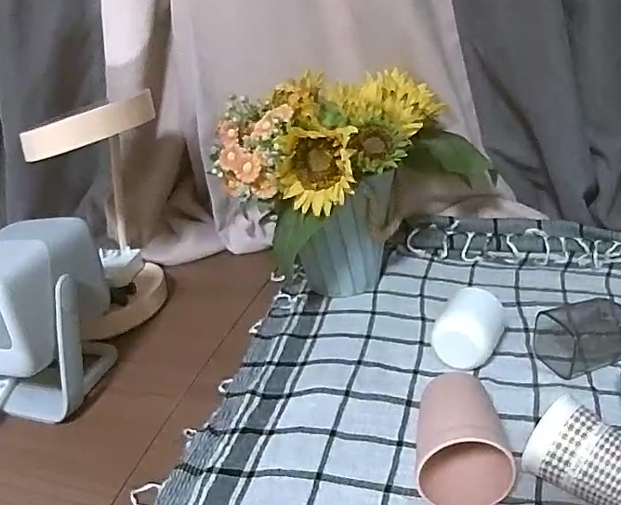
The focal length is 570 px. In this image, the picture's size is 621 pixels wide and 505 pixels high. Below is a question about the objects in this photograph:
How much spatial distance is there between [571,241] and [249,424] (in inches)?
19.78

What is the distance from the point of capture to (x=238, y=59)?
2.440 feet

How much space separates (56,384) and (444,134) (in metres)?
0.551

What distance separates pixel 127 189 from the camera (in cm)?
87.8

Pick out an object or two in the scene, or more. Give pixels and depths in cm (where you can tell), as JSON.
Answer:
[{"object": "projector", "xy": [13, 303], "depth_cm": 49.3}, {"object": "plain white cup", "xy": [469, 326], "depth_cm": 53.3}, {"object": "pink cup", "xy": [461, 445]}, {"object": "dark see-through square cup", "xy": [582, 336]}, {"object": "sunflower vase", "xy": [343, 257], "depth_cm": 69.7}]

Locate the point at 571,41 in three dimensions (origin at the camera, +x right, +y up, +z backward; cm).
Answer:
(30.8, 28.0, -63.3)

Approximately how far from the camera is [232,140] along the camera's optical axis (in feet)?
1.977

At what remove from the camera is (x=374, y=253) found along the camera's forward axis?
712 mm

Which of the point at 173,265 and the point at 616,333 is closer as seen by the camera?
the point at 616,333

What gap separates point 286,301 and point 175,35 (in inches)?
16.66

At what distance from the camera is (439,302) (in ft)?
2.229

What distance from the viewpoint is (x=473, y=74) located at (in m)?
0.757

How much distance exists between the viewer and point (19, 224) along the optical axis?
24.40 inches

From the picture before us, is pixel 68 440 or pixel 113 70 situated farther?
pixel 113 70

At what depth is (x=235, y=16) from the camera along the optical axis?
722mm

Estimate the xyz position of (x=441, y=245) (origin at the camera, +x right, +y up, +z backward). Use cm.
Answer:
(18.1, 1.2, -78.8)

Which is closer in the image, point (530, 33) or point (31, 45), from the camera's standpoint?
point (530, 33)

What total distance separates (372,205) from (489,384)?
247 mm
